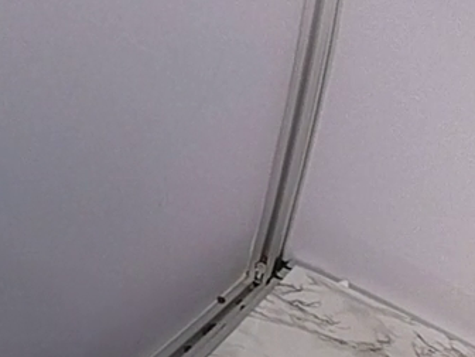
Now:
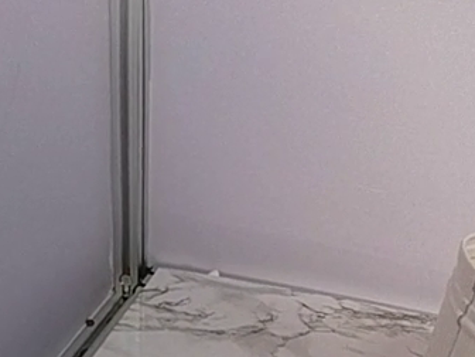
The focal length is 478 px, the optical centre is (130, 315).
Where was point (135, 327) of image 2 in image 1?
[268, 318]
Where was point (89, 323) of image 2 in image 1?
[220, 300]
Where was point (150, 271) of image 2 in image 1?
[286, 265]
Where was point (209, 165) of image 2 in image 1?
[364, 182]
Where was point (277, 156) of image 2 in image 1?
[428, 191]
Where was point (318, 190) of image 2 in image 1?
[457, 233]
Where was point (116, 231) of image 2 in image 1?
[264, 221]
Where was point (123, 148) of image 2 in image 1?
[289, 145]
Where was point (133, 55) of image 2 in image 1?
[316, 62]
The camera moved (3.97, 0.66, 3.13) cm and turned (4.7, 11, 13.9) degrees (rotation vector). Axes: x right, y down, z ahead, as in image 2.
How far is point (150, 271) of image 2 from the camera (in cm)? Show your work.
Match in image 1: (286, 265)
Lens distortion: too large to triangulate
Depth ≈ 53.3 cm
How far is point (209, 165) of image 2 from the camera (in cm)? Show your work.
Match in image 1: (364, 182)
Lens distortion: too large to triangulate
Depth ≈ 46.9 cm
